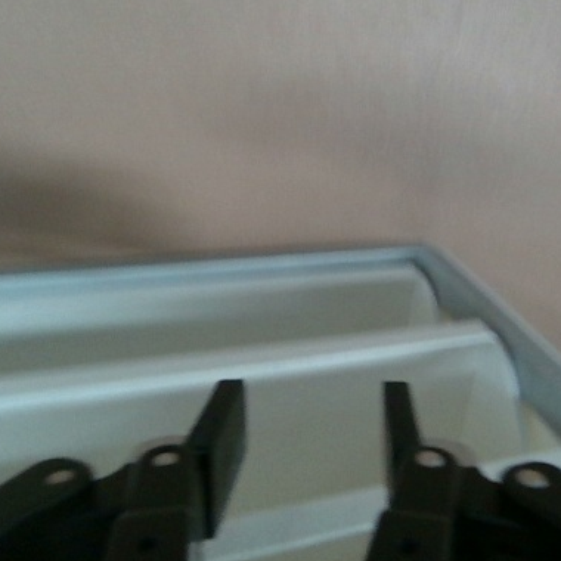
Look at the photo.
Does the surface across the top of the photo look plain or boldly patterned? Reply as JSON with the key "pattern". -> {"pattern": "plain"}
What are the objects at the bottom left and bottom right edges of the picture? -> Black gripper fingers
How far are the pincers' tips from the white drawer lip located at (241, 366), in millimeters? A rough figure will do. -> about 52mm
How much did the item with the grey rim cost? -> The photo doesn't show its price, so I can't tell.
